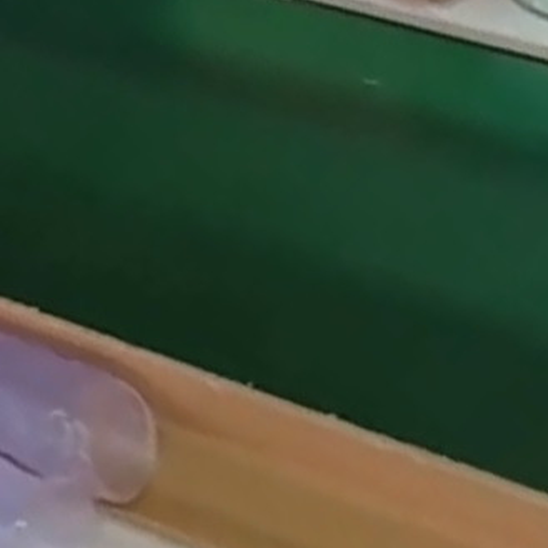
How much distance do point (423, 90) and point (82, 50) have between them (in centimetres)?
21.1

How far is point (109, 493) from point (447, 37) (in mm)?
371

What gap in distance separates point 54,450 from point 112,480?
27 mm

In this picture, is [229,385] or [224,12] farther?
[224,12]

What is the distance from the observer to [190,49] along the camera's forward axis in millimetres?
663

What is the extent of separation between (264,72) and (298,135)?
45 mm

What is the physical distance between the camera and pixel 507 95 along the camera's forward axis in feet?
2.143

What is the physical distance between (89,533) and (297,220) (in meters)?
0.285

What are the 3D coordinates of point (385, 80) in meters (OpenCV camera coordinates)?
(0.068, -0.118, 0.662)

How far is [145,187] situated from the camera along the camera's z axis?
26.80 inches

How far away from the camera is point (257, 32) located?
2.176 feet

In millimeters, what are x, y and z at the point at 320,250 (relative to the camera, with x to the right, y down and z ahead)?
(28, -15, 671)

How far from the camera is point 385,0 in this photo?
68.2 centimetres

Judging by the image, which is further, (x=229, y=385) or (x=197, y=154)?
(x=197, y=154)

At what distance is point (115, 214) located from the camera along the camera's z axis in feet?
2.248

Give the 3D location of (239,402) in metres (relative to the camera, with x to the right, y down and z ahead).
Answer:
(-0.014, 0.050, 0.438)

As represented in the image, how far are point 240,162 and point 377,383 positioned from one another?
157 mm

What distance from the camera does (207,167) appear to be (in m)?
0.677

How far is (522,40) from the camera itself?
2.174 feet

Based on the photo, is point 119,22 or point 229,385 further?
point 119,22

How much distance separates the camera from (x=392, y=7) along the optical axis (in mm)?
678
